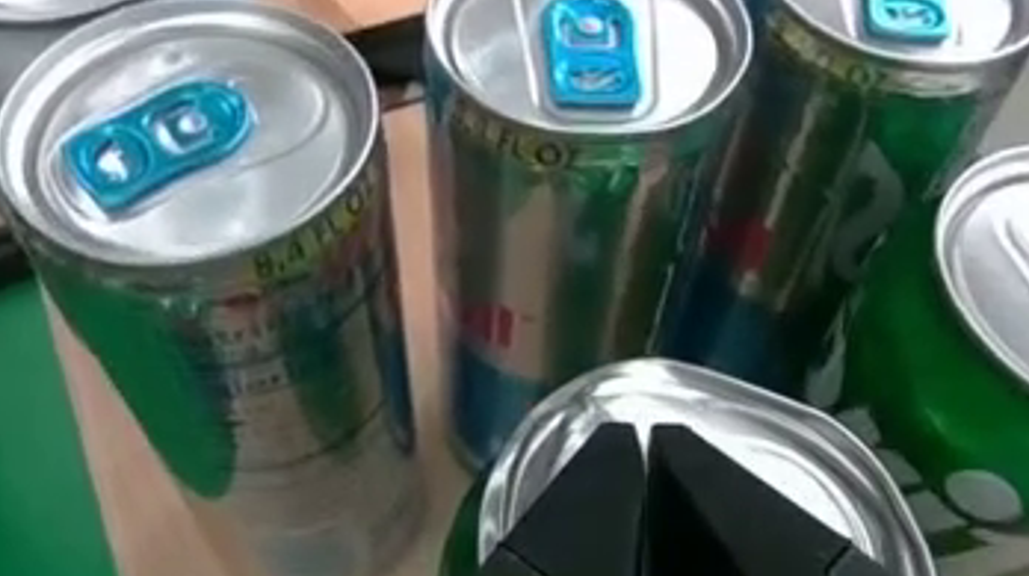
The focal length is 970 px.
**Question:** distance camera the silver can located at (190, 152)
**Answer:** 13.1 cm

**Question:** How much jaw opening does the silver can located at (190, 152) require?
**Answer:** 4.8 cm

